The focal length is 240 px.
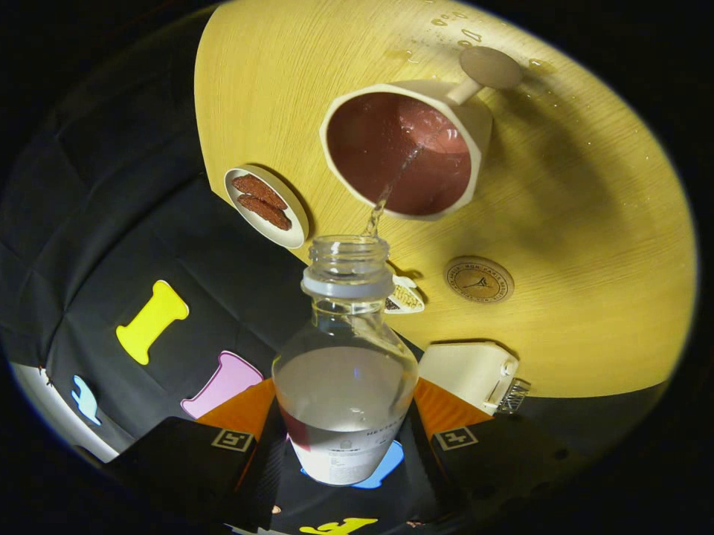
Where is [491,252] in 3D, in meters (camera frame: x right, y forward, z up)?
(0.155, 0.252, 0.022)

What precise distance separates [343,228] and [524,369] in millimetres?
547

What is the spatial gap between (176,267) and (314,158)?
649mm

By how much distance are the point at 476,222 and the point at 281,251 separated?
617 millimetres

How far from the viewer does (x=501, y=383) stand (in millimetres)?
311

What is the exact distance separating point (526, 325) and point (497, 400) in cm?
15.2

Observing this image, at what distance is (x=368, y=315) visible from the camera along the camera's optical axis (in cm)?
8.9

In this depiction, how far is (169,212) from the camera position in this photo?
2.242 ft

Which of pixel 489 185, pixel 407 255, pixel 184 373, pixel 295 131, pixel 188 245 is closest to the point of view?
pixel 489 185

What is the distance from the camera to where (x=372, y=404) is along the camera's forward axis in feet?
0.257

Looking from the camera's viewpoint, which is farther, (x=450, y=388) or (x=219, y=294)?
(x=219, y=294)

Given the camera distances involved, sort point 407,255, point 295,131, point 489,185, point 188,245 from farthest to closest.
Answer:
1. point 188,245
2. point 407,255
3. point 295,131
4. point 489,185

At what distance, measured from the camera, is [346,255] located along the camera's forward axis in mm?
85

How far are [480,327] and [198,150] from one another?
1050mm

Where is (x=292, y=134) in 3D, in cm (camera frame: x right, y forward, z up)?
(-8.0, 26.4, 19.9)

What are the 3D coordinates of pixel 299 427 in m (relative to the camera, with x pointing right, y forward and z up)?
(-0.024, 0.081, -0.079)

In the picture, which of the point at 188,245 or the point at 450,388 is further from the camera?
the point at 188,245

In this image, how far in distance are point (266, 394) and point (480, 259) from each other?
27.2 cm

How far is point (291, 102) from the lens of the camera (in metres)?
0.212

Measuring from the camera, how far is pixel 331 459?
82 mm

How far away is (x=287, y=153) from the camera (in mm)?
301

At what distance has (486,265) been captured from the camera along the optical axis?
27.2 cm

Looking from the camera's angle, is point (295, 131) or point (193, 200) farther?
point (193, 200)
